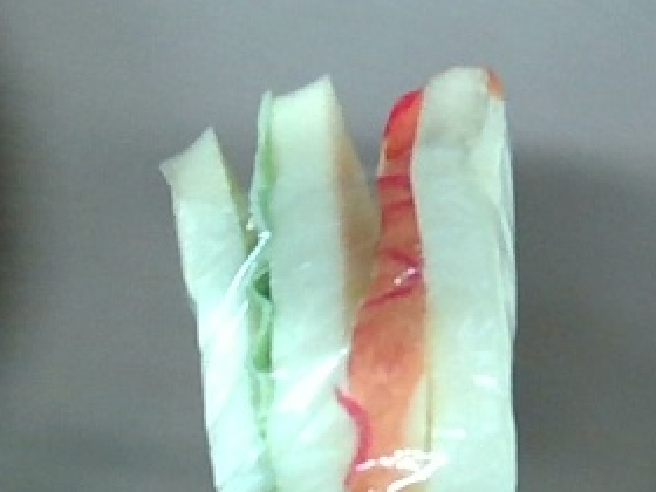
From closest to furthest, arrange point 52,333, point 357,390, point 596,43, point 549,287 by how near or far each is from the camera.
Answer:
point 357,390 < point 596,43 < point 549,287 < point 52,333

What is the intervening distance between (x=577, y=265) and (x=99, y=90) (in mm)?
163

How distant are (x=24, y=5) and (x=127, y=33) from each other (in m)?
0.033

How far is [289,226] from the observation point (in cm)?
13.0

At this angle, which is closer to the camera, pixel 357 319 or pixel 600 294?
pixel 357 319

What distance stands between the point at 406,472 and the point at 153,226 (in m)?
0.210

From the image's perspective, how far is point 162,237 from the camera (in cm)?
30.9

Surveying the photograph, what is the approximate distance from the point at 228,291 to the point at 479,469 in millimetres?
42

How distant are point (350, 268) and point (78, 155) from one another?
20.1cm

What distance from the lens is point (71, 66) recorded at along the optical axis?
0.300 meters

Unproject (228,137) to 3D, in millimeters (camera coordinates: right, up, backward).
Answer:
(-31, 35, -298)

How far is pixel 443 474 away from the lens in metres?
0.113

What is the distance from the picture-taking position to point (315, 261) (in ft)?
0.413

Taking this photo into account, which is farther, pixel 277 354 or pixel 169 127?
pixel 169 127

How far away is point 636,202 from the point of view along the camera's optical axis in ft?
0.928

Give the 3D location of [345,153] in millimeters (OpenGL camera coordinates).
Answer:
(3, 14, -140)

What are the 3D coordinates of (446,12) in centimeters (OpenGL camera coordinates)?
(3.7, 7.2, -27.9)

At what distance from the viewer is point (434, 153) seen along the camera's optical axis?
0.131 m

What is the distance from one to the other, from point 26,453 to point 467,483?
10.19 inches

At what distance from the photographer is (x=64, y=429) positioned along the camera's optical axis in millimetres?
332

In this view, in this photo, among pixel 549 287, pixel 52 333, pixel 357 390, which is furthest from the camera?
pixel 52 333

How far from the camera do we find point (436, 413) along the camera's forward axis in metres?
0.115
